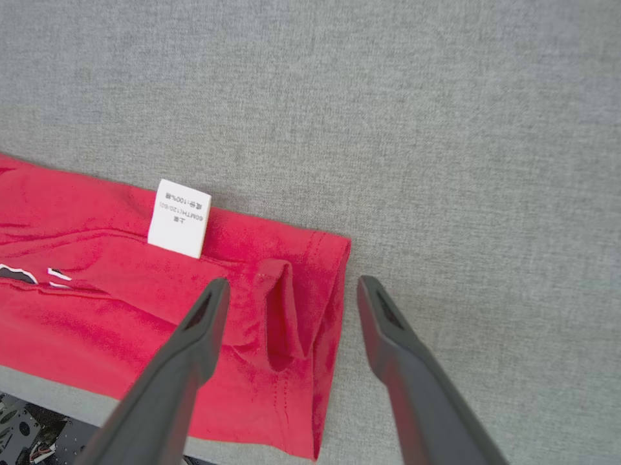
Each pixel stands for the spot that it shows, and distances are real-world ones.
est. distance the spot at (355, 104) to the spot at (378, 320) ... 0.104 m
the spot at (420, 265) range from camera ... 0.149 m
the spot at (392, 341) camera distance ... 0.082 m
camera-to-spot at (6, 332) distance ... 0.175 m
the spot at (170, 70) camera range ... 0.163 m
d(the spot at (170, 70), the spot at (392, 341)) ... 0.166 m
